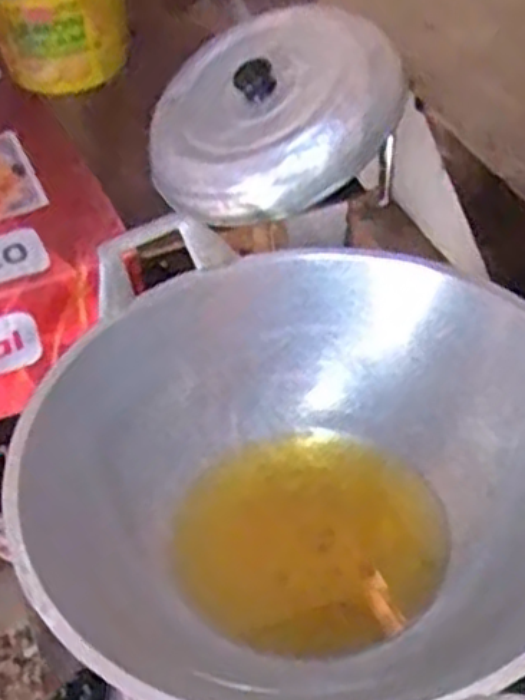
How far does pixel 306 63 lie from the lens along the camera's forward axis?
905 mm

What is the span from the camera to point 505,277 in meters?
1.063

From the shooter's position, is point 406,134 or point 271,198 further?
point 406,134

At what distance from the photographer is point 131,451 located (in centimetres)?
76.0

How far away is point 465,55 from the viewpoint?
0.874 m

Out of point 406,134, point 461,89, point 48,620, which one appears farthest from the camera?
point 406,134

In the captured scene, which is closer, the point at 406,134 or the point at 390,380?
the point at 390,380

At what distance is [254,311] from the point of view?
84.2 cm

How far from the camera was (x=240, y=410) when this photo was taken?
2.668 feet

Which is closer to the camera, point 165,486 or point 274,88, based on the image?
point 165,486

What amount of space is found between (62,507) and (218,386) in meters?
0.186

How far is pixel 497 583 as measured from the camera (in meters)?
0.632

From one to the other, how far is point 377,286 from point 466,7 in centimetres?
34.4

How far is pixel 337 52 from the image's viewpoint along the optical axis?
886 mm

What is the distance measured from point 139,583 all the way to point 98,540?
4.5 cm

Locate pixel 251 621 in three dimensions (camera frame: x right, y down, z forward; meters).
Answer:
(-0.008, 0.208, 0.710)

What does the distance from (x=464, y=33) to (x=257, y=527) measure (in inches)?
19.61

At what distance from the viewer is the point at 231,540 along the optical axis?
0.747 metres

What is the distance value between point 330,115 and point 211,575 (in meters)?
0.419

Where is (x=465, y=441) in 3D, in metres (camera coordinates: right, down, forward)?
(0.155, 0.070, 0.724)

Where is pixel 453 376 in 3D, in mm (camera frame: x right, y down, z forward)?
(149, 21, 740)

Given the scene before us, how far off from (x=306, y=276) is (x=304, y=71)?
203mm

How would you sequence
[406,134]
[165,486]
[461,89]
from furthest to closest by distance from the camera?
1. [406,134]
2. [461,89]
3. [165,486]
